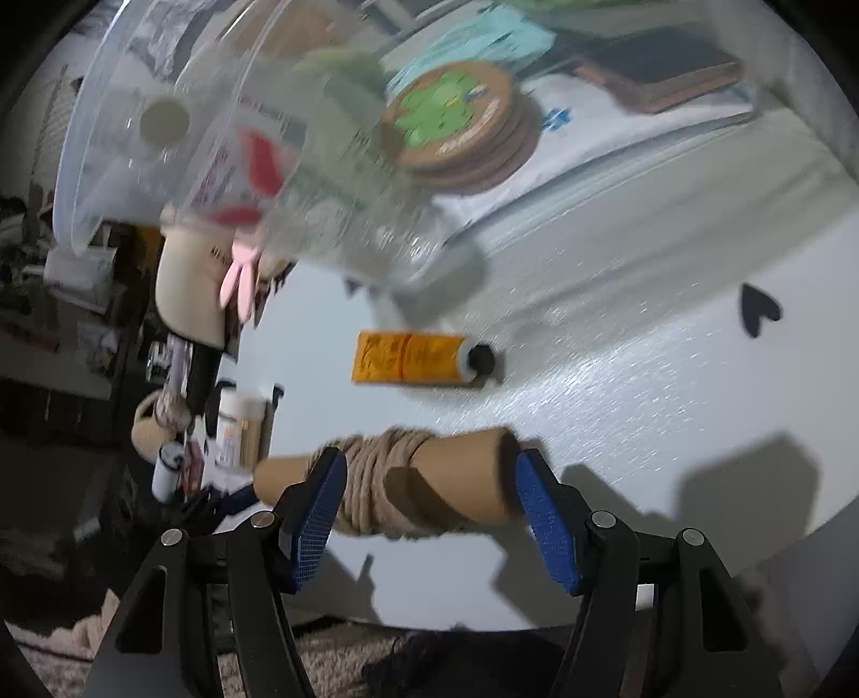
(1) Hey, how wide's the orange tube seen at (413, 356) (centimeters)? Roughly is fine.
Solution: Approx. 3 centimeters.
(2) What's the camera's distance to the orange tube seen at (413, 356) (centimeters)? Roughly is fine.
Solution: Approx. 17 centimeters.
